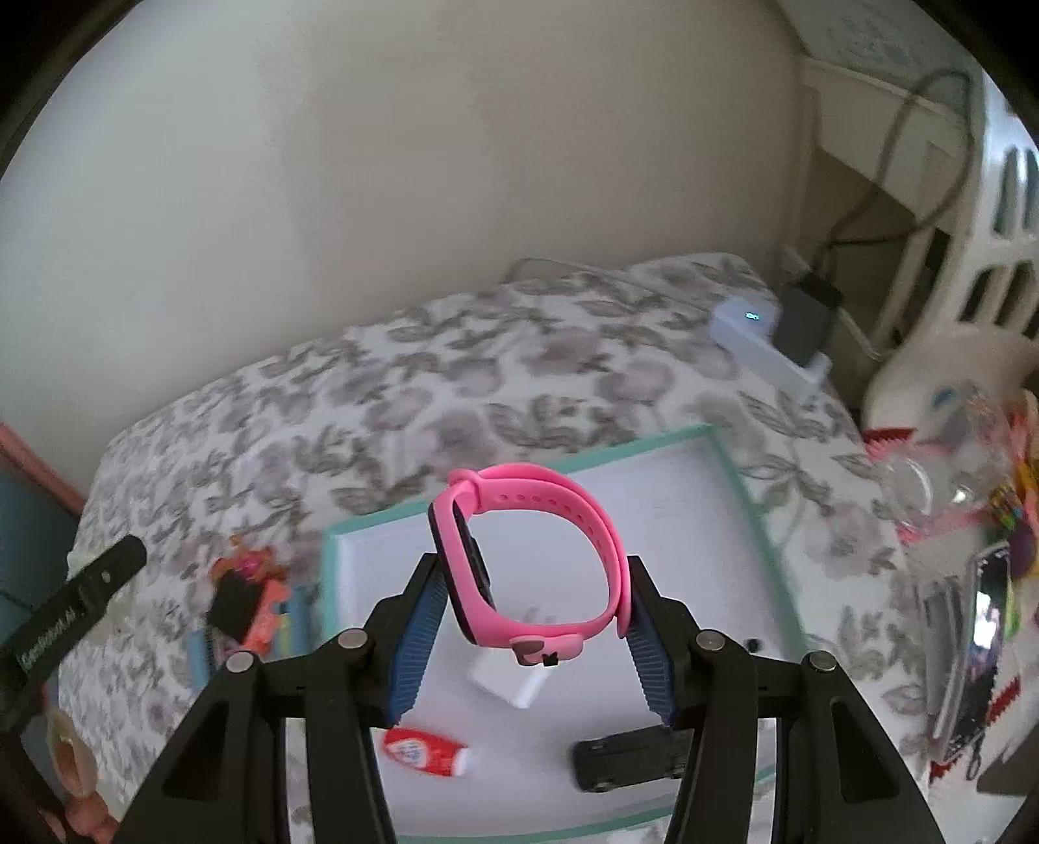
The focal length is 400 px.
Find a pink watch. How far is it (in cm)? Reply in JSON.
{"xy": [510, 485], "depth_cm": 11.7}
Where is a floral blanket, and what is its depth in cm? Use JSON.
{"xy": [355, 423], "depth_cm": 35.7}
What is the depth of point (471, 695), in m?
0.22
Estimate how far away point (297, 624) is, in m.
0.25
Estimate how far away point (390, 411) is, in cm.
35.5
